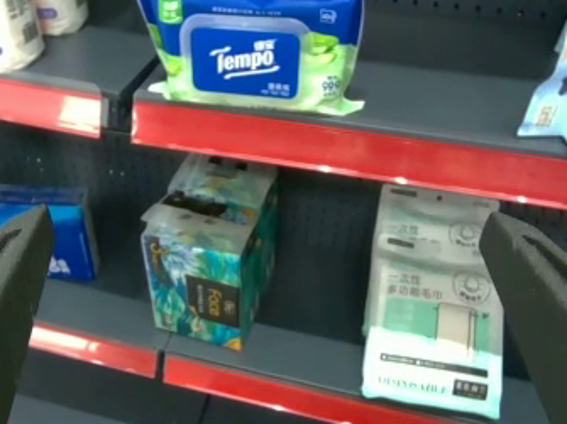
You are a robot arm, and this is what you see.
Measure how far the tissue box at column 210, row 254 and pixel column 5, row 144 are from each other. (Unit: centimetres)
That's roughly 50.8 cm.
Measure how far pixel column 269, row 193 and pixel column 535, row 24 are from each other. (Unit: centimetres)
That's roughly 37.3 cm.
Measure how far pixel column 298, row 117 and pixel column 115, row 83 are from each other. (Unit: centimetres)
That's roughly 17.9 cm.
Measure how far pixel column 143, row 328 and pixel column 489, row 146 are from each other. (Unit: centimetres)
That's roughly 52.3 cm.
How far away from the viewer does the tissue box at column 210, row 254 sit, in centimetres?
Its depth is about 67.0 cm.
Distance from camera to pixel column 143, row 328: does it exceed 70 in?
no
